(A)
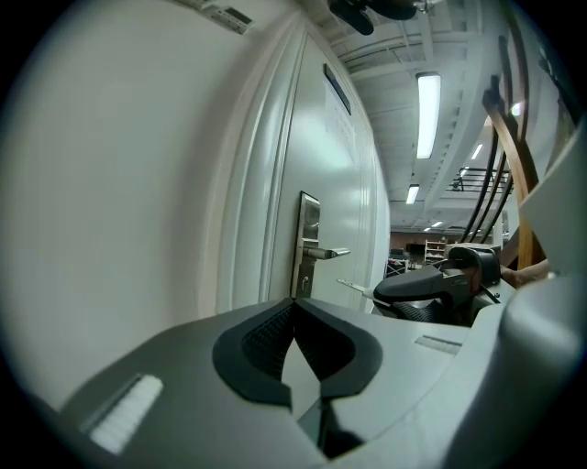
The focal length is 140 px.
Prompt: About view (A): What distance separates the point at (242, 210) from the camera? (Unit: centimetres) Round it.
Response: 17 cm

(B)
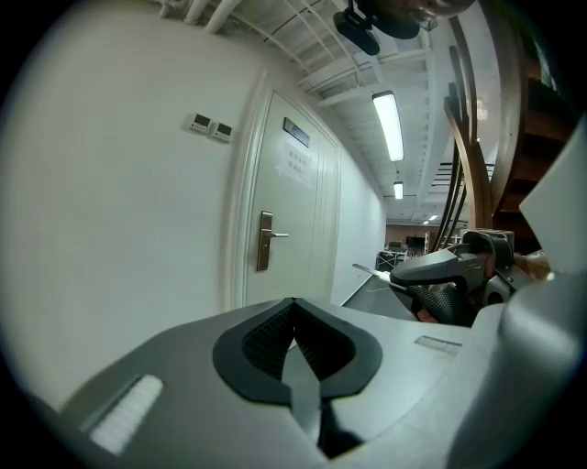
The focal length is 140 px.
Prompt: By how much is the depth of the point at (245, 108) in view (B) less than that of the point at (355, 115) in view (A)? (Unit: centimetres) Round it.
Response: 9 cm

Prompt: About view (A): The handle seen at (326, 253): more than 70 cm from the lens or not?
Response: no

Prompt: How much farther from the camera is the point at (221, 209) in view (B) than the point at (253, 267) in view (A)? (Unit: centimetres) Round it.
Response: 36 cm

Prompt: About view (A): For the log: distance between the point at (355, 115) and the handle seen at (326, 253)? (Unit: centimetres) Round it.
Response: 90 cm

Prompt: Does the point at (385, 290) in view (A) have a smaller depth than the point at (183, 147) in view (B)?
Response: yes

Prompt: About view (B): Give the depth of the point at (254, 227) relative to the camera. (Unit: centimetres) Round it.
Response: 70 cm

